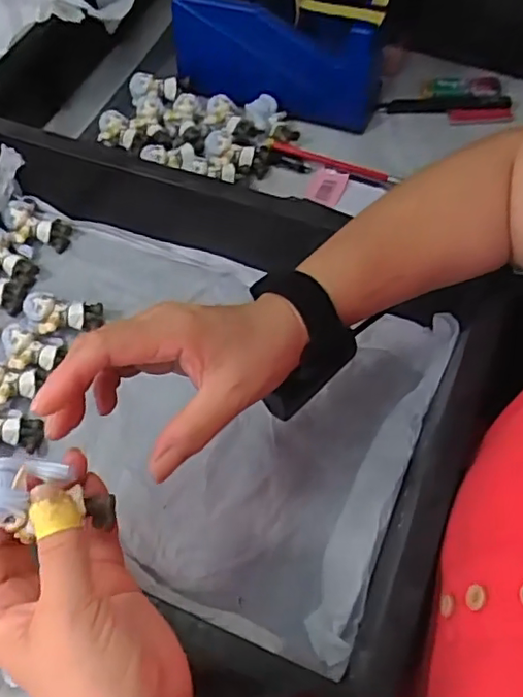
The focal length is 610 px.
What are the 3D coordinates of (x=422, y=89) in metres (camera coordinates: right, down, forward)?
(0.149, -0.240, 0.597)

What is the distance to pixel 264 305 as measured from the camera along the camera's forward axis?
34.9cm

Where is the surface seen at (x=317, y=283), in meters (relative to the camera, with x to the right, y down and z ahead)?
(0.032, -0.038, 0.363)

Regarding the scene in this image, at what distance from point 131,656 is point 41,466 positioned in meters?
0.090

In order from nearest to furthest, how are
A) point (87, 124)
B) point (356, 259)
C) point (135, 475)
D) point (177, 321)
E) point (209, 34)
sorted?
point (177, 321) → point (356, 259) → point (135, 475) → point (209, 34) → point (87, 124)

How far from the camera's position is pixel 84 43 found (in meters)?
0.629

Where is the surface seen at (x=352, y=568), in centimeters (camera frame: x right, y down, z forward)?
(5.7, 13.8, 37.9)

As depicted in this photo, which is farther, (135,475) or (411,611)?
(135,475)

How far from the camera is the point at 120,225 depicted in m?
0.534

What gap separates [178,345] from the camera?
301 millimetres

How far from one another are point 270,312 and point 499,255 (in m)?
0.151

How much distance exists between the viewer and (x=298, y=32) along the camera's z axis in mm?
533

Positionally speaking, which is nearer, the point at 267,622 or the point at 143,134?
the point at 267,622

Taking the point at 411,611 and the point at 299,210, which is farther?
the point at 299,210

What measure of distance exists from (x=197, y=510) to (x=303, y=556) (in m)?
0.080

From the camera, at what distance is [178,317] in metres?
0.308

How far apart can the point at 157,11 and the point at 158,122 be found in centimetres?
13.9

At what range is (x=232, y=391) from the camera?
0.307m

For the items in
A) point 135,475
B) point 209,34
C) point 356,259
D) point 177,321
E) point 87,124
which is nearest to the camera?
point 177,321

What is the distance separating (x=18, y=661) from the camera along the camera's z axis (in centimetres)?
23.4

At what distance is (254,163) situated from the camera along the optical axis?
57.3 cm

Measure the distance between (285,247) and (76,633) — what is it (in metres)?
0.326

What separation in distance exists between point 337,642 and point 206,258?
0.311 meters
